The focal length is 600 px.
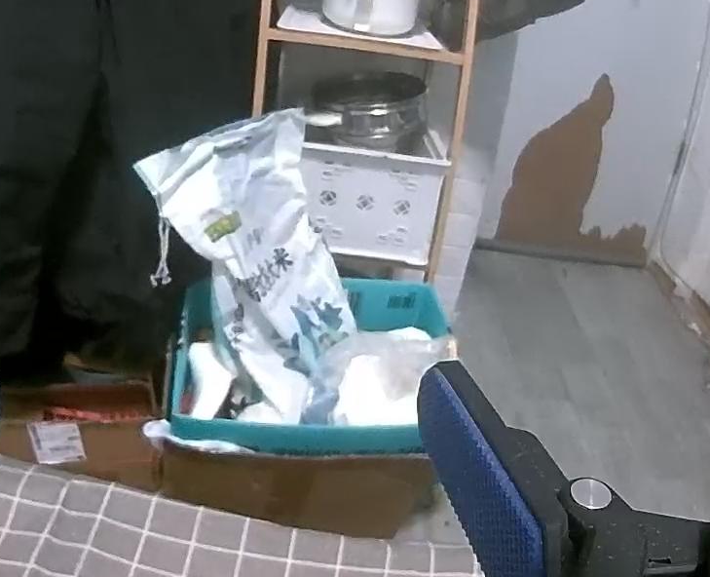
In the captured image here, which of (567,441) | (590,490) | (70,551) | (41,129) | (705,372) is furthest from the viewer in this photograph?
(705,372)

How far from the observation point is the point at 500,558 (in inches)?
3.29

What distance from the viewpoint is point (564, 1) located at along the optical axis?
0.775m

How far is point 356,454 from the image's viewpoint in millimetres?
663

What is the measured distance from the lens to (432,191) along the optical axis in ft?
2.755

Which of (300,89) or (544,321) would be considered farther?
(544,321)

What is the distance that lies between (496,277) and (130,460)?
1.184 metres

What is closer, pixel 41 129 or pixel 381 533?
pixel 41 129

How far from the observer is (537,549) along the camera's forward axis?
0.075m

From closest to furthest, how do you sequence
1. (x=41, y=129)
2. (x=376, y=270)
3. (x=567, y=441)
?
(x=41, y=129) < (x=376, y=270) < (x=567, y=441)

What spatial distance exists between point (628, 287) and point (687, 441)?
2.174 feet

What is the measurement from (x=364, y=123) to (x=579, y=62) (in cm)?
97.4

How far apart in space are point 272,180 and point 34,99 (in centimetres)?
29.2

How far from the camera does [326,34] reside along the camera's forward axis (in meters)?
0.762

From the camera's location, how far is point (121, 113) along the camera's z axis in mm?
612

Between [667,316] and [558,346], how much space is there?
0.490 metres

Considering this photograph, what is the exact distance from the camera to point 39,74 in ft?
1.768

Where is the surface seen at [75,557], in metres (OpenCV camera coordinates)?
(-0.207, 0.223, 0.409)

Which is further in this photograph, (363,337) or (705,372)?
(705,372)

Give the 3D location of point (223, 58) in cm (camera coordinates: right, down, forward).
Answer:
(-16.9, -30.6, 74.8)

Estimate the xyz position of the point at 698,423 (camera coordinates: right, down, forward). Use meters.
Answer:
(0.856, 0.345, 1.274)

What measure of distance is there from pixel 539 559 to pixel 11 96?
2.097 ft

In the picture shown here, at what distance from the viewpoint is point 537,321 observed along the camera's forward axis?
1.546 metres
